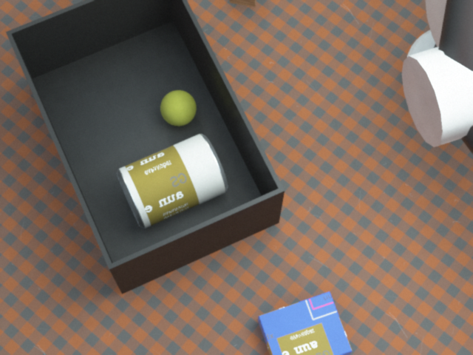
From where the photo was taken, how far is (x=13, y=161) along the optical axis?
1114 millimetres

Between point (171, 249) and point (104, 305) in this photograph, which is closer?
point (171, 249)

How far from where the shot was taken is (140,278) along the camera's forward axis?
1036mm

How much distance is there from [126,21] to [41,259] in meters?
0.302

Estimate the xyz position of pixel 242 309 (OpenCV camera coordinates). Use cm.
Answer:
(0.7, 15.0, 105.7)

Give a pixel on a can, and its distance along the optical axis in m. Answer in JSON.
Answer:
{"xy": [172, 180], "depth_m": 1.028}

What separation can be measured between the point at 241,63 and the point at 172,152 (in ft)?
0.591

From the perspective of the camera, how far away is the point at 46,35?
1072 millimetres

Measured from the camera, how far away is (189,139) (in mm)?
1059

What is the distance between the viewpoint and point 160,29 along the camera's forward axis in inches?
46.09

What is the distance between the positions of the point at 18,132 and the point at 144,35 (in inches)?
7.80

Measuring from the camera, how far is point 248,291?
1.064 m

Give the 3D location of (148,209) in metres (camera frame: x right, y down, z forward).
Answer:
(-0.097, 0.036, 1.028)

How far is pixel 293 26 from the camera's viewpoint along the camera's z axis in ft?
3.861

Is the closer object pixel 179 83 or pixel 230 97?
pixel 230 97

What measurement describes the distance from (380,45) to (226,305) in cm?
38.3

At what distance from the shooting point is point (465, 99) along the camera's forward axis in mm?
869

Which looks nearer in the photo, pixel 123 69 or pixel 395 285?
pixel 395 285
